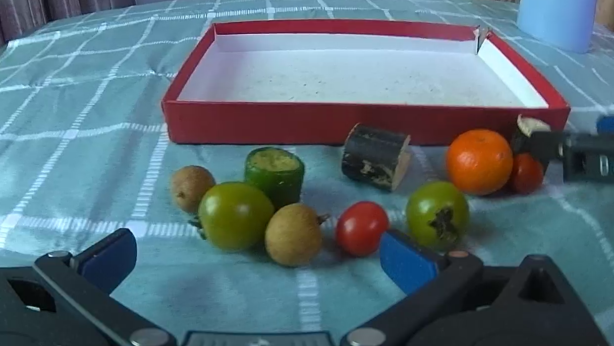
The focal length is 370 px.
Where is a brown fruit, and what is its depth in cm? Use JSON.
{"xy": [190, 182], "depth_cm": 19.7}
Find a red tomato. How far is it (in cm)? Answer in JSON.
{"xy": [361, 225], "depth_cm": 16.7}
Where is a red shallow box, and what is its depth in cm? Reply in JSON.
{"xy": [253, 82], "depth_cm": 34.1}
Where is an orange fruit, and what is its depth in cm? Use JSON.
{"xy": [479, 160], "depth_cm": 19.0}
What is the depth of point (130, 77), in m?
0.375
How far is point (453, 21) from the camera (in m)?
0.505
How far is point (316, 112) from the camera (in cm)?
23.6
